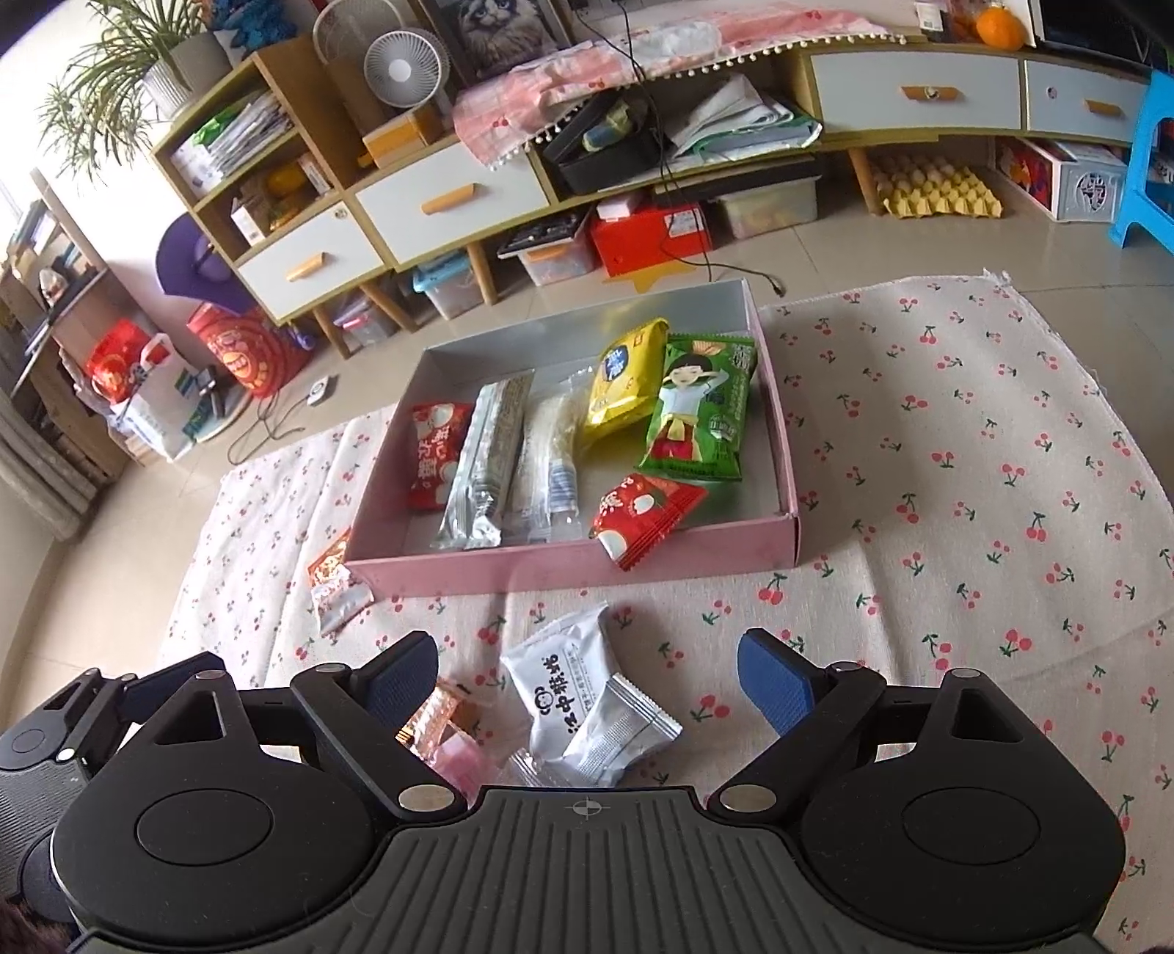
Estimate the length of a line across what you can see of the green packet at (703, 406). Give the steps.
Actual span: about 4.8 cm
Edge pixels: (658, 401), (746, 412)
Span in the image = sqrt((746 - 658)^2 + (412 - 401)^2) = 89 px
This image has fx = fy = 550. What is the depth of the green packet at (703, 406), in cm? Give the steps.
Distance = focal length * actual span / span in the image = 550 * 4.8 / 89 = 29.7 cm
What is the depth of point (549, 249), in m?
1.049
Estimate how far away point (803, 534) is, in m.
0.268
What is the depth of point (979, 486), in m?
0.239
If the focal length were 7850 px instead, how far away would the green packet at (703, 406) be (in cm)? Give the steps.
Distance = focal length * actual span / span in the image = 7850 * 4.8 / 89 = 423.4 cm
